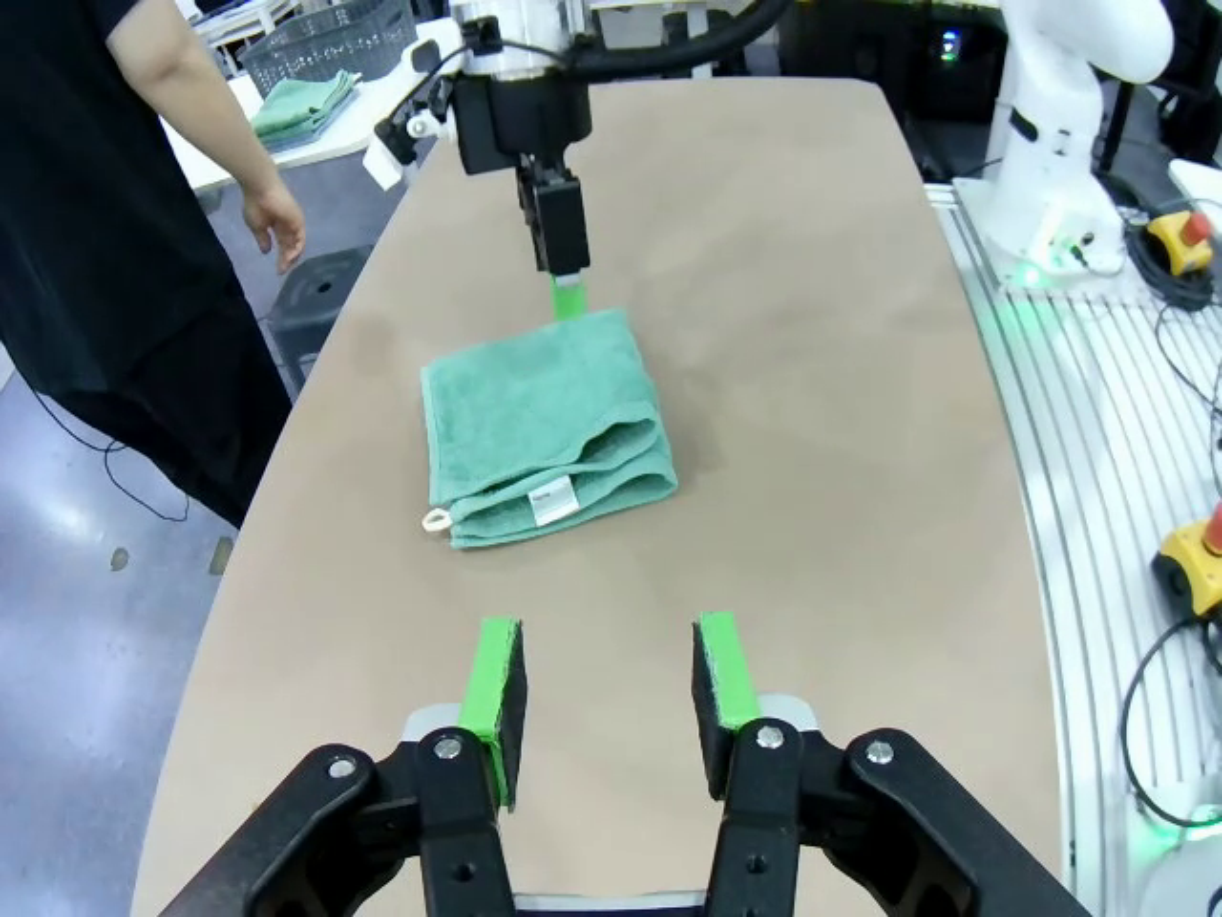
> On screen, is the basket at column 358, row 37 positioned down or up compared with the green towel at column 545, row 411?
up
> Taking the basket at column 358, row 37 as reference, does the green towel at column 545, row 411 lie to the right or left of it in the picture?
right
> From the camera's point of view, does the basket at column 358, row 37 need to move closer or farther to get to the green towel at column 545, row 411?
closer
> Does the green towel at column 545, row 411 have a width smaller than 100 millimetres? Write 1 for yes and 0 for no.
0
